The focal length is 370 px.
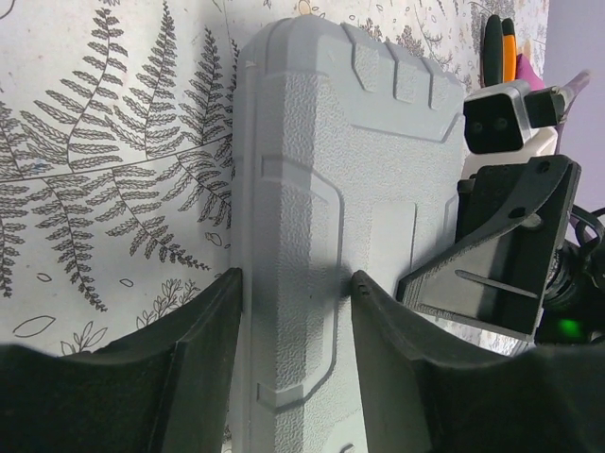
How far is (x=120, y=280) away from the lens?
131 millimetres

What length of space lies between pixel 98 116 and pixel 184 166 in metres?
0.03

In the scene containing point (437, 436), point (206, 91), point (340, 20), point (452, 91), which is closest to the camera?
point (437, 436)

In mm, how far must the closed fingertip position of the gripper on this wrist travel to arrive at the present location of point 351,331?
33

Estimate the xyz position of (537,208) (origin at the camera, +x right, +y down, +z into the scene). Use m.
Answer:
(0.118, -0.012, 0.184)

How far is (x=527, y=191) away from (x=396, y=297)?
9.4cm

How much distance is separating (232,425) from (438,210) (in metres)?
0.14

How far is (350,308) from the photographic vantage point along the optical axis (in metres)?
0.15

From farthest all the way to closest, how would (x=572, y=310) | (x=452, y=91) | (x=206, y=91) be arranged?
1. (x=572, y=310)
2. (x=452, y=91)
3. (x=206, y=91)

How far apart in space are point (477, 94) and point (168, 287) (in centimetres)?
23.6

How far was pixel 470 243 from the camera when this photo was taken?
18.2 cm

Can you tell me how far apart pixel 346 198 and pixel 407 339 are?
0.07 metres

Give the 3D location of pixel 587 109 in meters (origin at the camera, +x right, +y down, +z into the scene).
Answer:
(0.465, -0.202, 0.597)

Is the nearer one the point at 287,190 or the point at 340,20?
the point at 287,190

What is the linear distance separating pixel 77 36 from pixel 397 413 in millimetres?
139

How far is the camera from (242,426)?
14.8 cm

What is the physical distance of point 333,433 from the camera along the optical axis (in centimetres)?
15.4

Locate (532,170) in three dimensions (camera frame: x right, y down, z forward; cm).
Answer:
(12.5, -3.4, 20.0)

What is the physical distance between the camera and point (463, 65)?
1.118 ft

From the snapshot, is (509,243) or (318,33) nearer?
(318,33)

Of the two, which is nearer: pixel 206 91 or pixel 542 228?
pixel 206 91

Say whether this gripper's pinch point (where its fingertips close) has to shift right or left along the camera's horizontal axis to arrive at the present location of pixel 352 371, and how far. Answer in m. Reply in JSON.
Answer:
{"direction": "right", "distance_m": 0.024}

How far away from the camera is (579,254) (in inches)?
9.89

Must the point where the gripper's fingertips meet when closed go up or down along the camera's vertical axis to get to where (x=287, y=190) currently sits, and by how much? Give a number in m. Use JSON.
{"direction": "up", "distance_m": 0.033}

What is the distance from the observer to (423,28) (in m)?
0.28

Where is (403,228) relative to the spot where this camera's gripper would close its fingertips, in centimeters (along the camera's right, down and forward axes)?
(4.9, -2.0, 2.0)

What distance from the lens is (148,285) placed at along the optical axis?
139mm
